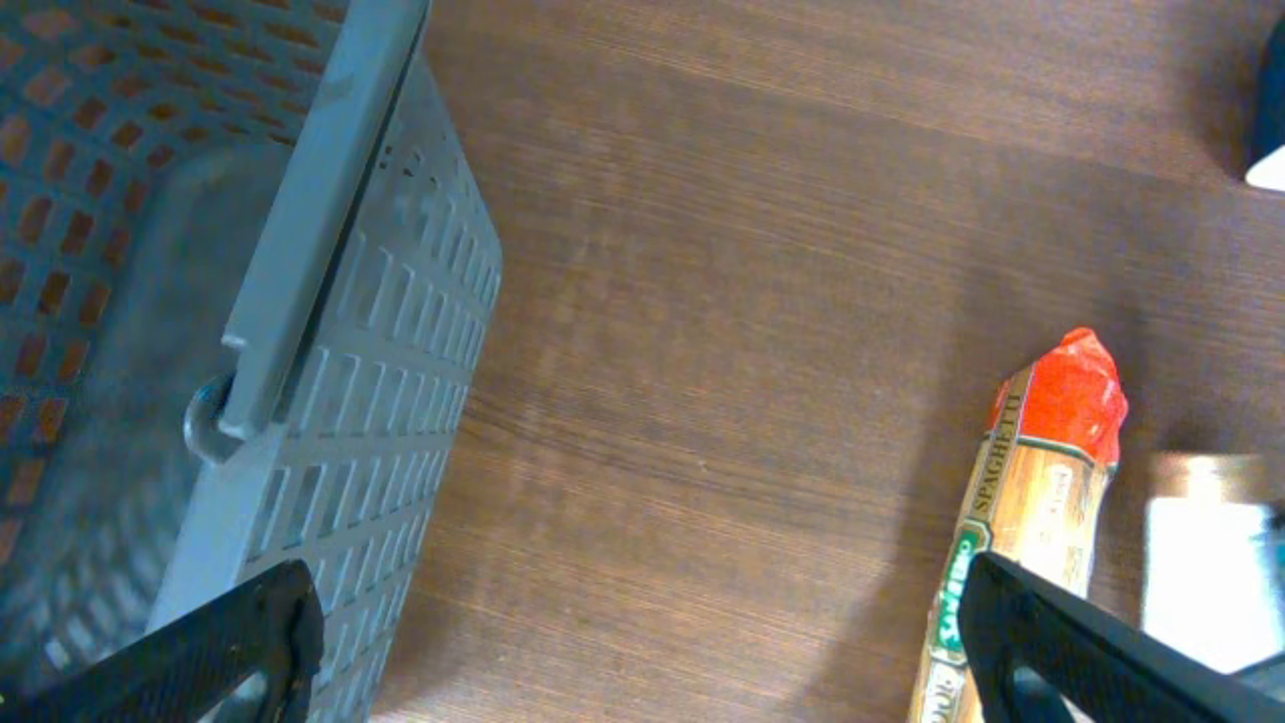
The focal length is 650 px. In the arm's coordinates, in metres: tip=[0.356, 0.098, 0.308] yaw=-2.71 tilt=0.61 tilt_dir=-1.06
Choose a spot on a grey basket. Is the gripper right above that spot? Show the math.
Grey basket: at (296, 284)
Going straight down, the gripper lands at: (671, 494)
Gap right in the image ~ -0.078 m
Gap up in the image ~ 0.057 m
Image right, in the arm's axes = (cos(yaw), sin(yaw)) = (cos(-2.71), sin(-2.71)) = (-0.908, -0.418)
Image up, in the arm's axes = (-sin(yaw), cos(yaw)) = (0.418, -0.908)
Move = gap right * image right + gap up * image up = -0.078 * (-0.908, -0.418) + 0.057 * (0.418, -0.908) = (0.095, -0.019) m
Target = tip + move = (0.356, 0.098) + (0.095, -0.019) = (0.451, 0.079) m
Distance to move = sqrt(0.095**2 + (-0.019)**2) = 0.097 m
Lined up (within 0.02 m)? 0.097 >= 0.02, so no
